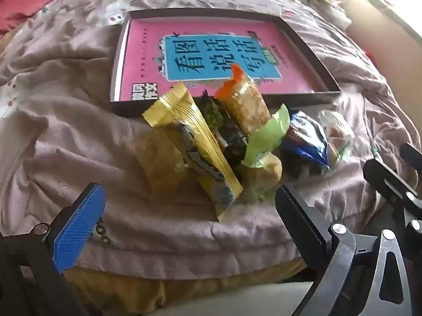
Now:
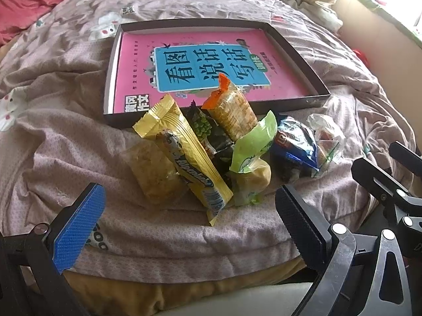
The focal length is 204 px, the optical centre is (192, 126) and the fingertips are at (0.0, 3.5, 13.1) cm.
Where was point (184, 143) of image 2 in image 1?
[196, 133]
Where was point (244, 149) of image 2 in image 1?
[259, 142]
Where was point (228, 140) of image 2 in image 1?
[240, 132]
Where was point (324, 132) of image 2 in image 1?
[335, 129]
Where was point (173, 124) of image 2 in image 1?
[185, 113]
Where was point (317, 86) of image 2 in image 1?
[328, 83]
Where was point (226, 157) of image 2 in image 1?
[238, 150]
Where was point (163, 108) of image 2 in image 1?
[175, 96]
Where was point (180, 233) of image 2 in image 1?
[187, 228]
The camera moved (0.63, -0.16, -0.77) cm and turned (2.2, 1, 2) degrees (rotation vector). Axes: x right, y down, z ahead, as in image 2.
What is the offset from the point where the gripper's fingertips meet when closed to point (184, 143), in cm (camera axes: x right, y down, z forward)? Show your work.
In image 1: (196, 133)
Lens distortion: small
Corrected for the turn = (196, 133) rotated by (-2.2, -1, -2) degrees = (193, 141)
Shift in x = 193 - 184 = 9 px, too small to triangulate
Estimated depth ≈ 14.2 cm
Right of the camera = (x - centre x) · depth / focal length = (184 - 192) · 14.2 / 204 = -0.6 cm
Down from the camera = (y - centre y) · depth / focal length = (143 - 126) · 14.2 / 204 = 1.2 cm
From the fingertips = (right, down, depth) - fingertips = (-0.6, 1.2, 14.2) - (0.0, 3.5, 13.1) = (-0.6, -2.3, 1.1) cm
Would the fingertips close on that exact spot? no
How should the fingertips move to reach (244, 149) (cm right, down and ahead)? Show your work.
In image 1: (259, 142)
Lens distortion: too large to triangulate
Estimated depth ≈ 14.6 cm
Right of the camera ≈ 3.9 cm
Down from the camera ≈ 1.7 cm
From the fingertips = (right, down, depth) - fingertips = (3.9, 1.7, 14.6) - (0.0, 3.5, 13.1) = (3.9, -1.8, 1.5) cm
Would the fingertips close on that exact spot? no
